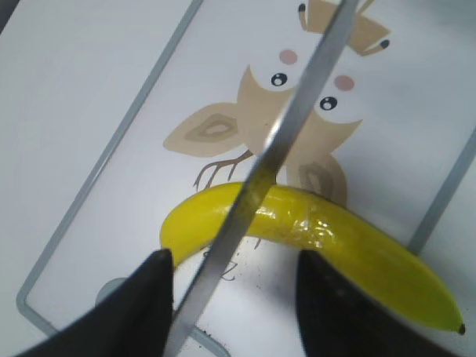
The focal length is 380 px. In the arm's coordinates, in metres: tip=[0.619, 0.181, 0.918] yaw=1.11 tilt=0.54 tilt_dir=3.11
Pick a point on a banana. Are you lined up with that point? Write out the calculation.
Banana: pixel (293, 217)
Going straight down, the gripper lands at: (281, 246)
Error right in the picture ≈ 0.010 m
Error up in the picture ≈ 0.020 m
Picture right, in the arm's axes = (cos(yaw), sin(yaw)) = (cos(1.11), sin(1.11)) = (0.445, 0.896)
Picture up, in the arm's axes = (-sin(yaw), cos(yaw)) = (-0.896, 0.445)
Move = error right × picture right + error up × picture up = 0.010 × (0.445, 0.896) + 0.020 × (-0.896, 0.445) = (-0.013, 0.018) m
Goal = tip + move = (0.619, 0.181) + (-0.013, 0.018) = (0.606, 0.199) m
Length of the move = √((-0.013)² + 0.018²) = 0.022 m
Lined up (within 0.02 m)? 0.022 ≥ 0.02, so no
